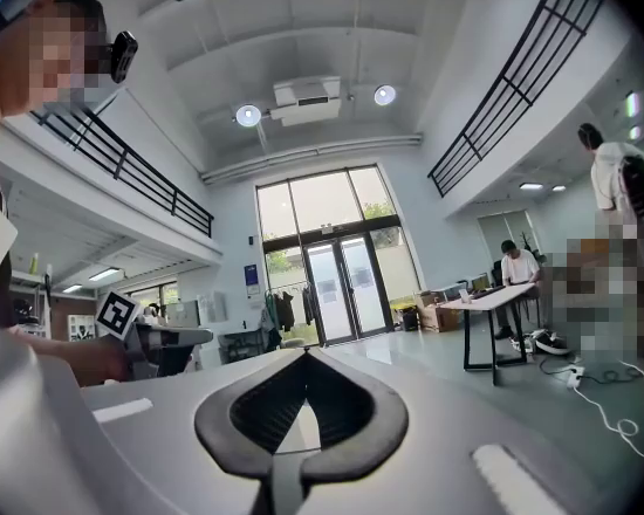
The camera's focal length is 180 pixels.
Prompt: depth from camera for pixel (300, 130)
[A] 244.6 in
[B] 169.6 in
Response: [B] 169.6 in

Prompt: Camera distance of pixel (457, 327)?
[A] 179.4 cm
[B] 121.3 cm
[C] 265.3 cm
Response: [C] 265.3 cm

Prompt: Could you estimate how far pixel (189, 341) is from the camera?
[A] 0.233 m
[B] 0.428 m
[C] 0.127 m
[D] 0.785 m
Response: [A] 0.233 m

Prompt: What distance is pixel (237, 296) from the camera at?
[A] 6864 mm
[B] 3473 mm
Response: [B] 3473 mm

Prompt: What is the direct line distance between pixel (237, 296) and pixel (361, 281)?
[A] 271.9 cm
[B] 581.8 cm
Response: [A] 271.9 cm

